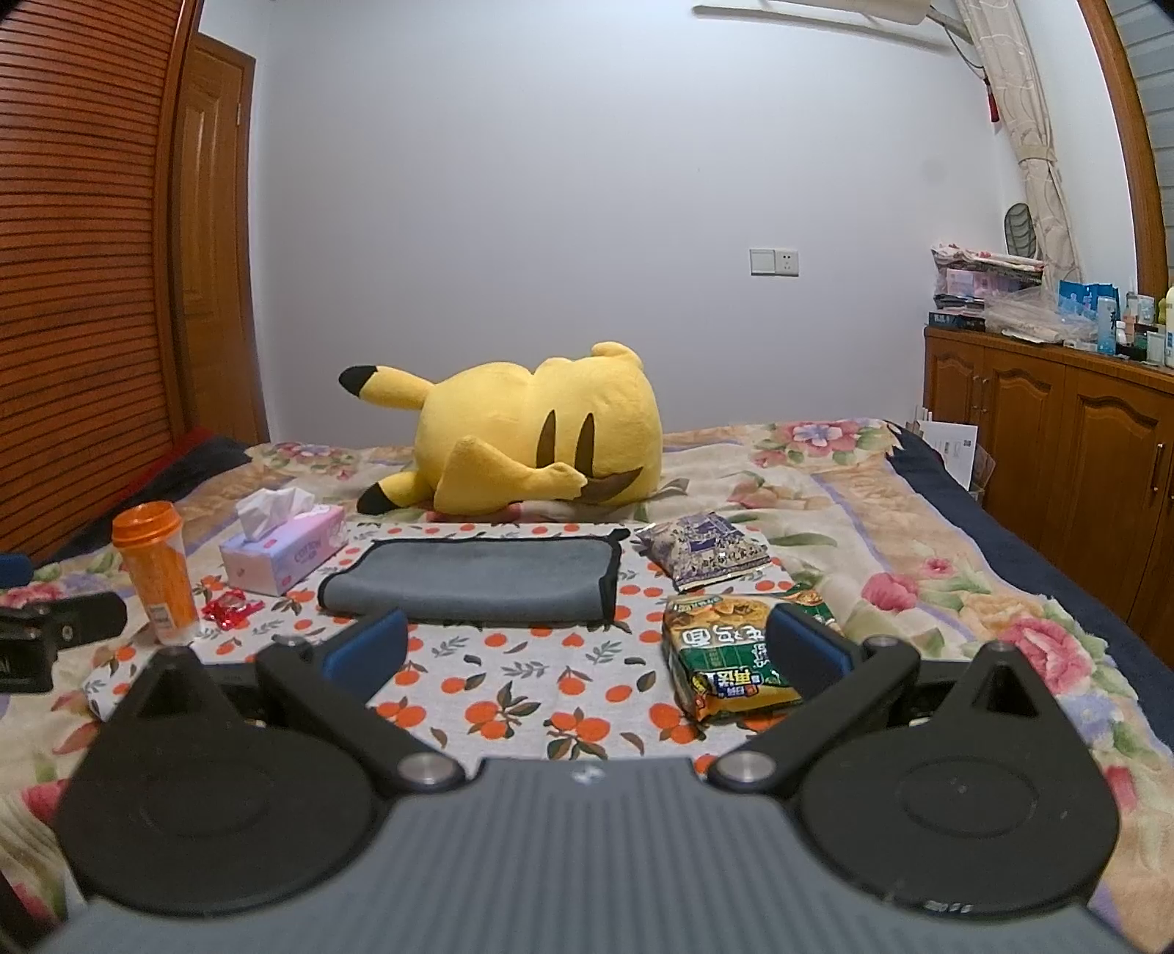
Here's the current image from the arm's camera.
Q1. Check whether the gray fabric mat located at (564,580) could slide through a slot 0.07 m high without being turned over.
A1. yes

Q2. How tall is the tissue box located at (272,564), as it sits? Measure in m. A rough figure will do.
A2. It's 0.05 m tall.

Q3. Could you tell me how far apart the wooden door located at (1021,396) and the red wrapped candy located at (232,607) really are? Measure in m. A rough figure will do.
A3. It comes to 1.72 m.

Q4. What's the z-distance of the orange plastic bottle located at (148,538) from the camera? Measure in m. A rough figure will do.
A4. Looks like 0.38 m.

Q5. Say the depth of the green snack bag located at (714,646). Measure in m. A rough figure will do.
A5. It's about 0.37 m away.

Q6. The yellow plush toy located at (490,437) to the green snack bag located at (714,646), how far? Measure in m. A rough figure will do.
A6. Best guess: 0.49 m.

